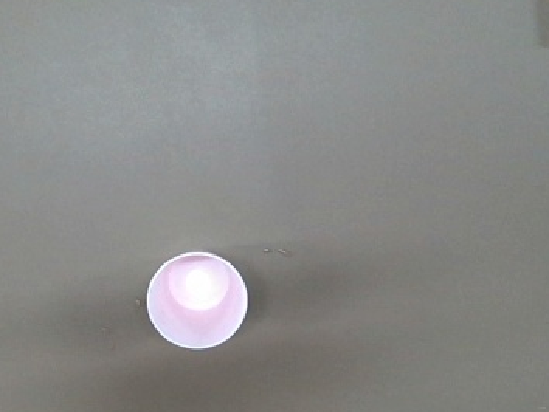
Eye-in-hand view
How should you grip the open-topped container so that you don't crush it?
Gently, by its rim or sides
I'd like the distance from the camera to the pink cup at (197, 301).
It's about 53.2 centimeters away.
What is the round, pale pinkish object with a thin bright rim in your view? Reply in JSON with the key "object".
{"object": "cup"}
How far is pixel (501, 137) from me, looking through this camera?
55.8 centimeters from the camera.
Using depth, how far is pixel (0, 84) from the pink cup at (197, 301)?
I get 25.5 centimeters.
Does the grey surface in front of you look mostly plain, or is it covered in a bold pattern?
Mostly plain
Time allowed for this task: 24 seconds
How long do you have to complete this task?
24 seconds
